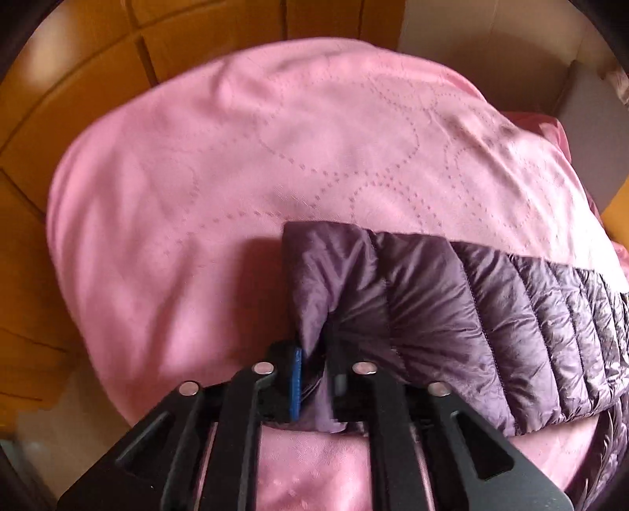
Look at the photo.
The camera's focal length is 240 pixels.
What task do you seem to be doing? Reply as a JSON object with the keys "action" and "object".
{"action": "gripping or handling, perhaps to fold or move it", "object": "purple quilted garment"}
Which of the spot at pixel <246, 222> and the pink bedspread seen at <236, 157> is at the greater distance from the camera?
the pink bedspread seen at <236, 157>
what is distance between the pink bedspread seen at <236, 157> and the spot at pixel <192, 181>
4.1 cm
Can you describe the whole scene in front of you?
My gripper is over a surface covered in smooth pink fabric with a faint dotted pattern, and a dark purple quilted garment, which looks like a puffer jacket, lies on it with part of it at my jaws. Shiny brown wooden panelling or flooring shows on the left, with some beige and grey surfaces at the upper right.
